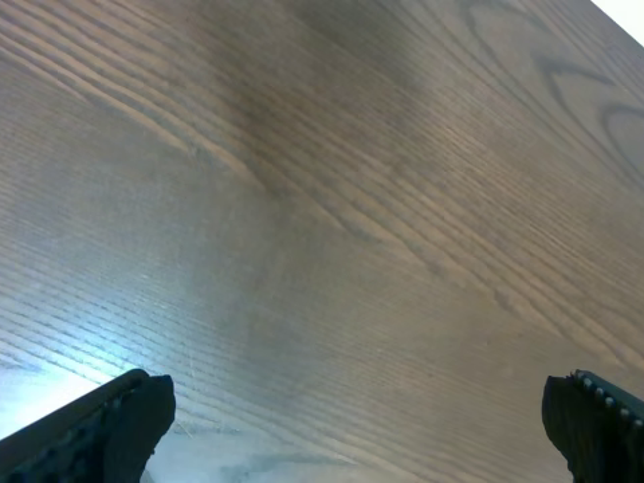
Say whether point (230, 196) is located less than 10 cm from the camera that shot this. No.
